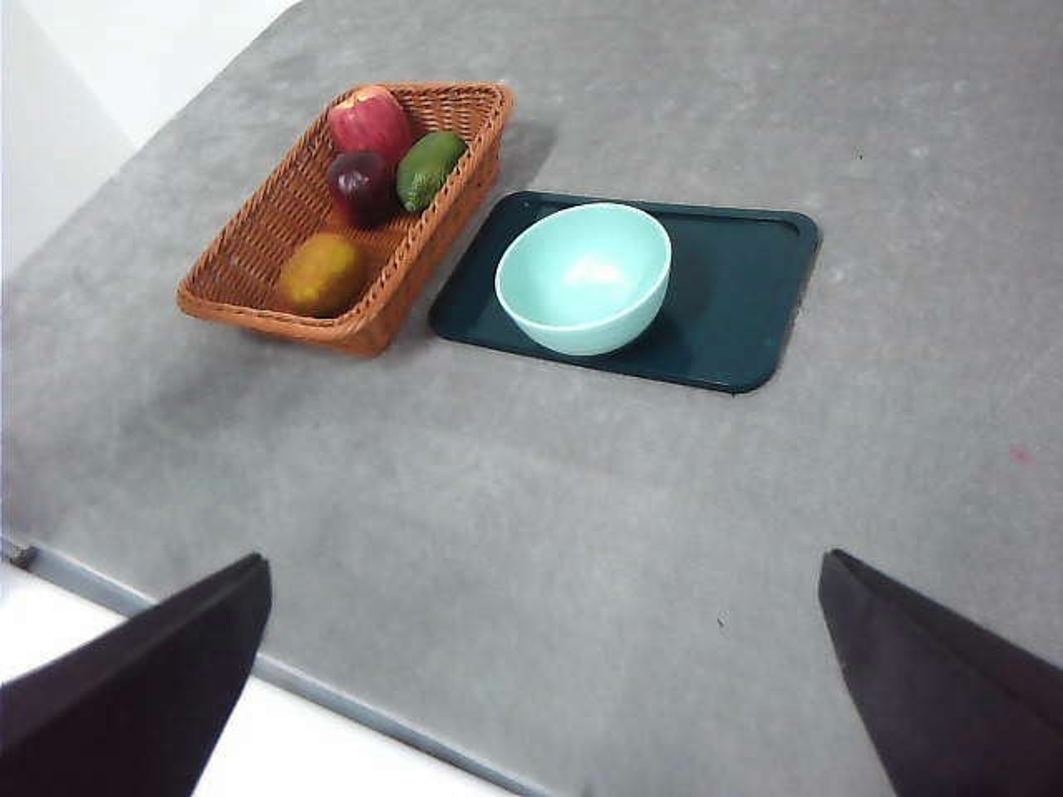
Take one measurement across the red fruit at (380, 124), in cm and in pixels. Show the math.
Physical size ≈ 6.2 cm
Endpoints: (345, 150), (402, 110)
Size in the image = sqrt((402 - 345)^2 + (150 - 110)^2) = 70 px
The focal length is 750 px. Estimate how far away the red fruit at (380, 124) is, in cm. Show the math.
Depth = focal length * physical size / size in the image = 750 * 6.2 / 70 = 66.4 cm
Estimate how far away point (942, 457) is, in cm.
42.1
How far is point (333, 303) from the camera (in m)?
0.579
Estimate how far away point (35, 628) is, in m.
0.507
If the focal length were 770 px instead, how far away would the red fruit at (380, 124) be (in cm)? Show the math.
Depth = focal length * physical size / size in the image = 770 * 6.2 / 70 = 68.2 cm
